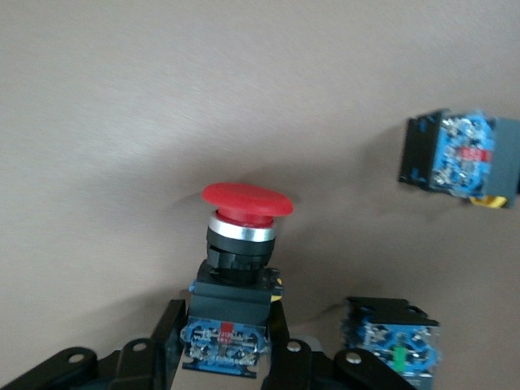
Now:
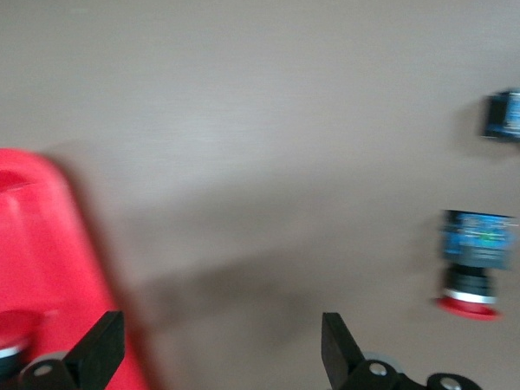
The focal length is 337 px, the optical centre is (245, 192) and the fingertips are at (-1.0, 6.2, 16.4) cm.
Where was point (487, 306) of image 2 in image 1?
out of view
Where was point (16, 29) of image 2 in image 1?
out of view
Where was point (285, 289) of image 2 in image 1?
out of view
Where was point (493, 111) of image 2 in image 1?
[414, 148]
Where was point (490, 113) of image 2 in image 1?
[410, 149]
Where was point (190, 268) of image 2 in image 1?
out of view
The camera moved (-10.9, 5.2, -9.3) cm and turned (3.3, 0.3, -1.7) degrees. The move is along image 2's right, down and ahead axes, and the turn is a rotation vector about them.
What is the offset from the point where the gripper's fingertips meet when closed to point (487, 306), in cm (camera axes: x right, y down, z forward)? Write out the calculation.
Match in image 1: out of view, so can't triangulate
Estimated depth ≈ 24.3 cm
Right of the camera ≈ 17.7 cm
Down from the camera ≈ 8.3 cm
From the fingertips = (right, down, depth) − fingertips = (17.7, 8.3, 24.3) − (-1.0, 6.2, 16.4) = (18.7, 2.1, 7.9) cm
If I closed now, would that point be between the fingertips? no
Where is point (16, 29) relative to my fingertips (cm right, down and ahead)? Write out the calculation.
Match in image 1: out of view, so can't triangulate
Estimated depth ≈ 23.5 cm
Right of the camera ≈ -16.1 cm
Down from the camera ≈ -11.5 cm
From the fingertips = (right, down, depth) − fingertips = (-16.1, -11.5, 23.5) − (-1.0, 6.2, 16.4) = (-15.1, -17.7, 7.1) cm
If I closed now, would that point be between the fingertips? no
